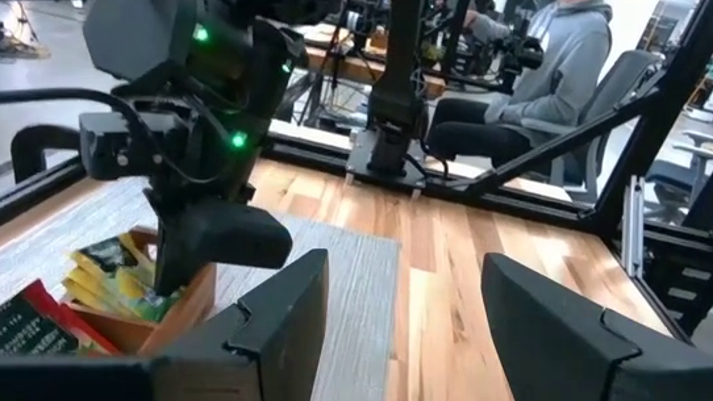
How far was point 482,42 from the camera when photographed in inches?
68.45

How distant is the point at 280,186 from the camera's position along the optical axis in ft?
2.023

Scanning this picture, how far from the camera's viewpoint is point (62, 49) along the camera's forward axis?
3.840 metres

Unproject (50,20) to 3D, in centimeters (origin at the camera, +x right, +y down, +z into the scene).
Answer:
(-320.5, -189.2, 456.8)

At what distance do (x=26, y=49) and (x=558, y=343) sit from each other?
463.9 cm

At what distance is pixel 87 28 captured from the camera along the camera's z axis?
22.5 centimetres

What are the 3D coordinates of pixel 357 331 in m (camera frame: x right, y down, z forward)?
(0.001, 0.121, 0.394)

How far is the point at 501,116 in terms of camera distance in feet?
5.826

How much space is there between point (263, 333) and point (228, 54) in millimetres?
228

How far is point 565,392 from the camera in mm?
69

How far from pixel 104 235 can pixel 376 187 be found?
0.374m

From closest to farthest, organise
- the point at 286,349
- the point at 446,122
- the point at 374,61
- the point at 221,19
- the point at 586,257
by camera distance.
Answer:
1. the point at 286,349
2. the point at 221,19
3. the point at 586,257
4. the point at 374,61
5. the point at 446,122

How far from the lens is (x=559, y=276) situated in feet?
1.798

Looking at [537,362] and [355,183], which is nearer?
[537,362]

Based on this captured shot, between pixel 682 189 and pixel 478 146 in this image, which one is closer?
pixel 478 146

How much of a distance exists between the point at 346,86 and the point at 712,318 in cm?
229.4

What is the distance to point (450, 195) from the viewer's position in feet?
2.234

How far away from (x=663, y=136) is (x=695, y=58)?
0.355 ft

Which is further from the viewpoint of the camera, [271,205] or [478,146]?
[478,146]

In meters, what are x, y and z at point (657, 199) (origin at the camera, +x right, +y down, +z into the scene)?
(2.156, -0.009, 2.934)

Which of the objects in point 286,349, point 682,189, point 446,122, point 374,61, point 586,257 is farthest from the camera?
point 682,189

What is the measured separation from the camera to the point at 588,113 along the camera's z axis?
1631 millimetres

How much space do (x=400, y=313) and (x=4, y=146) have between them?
8.770ft
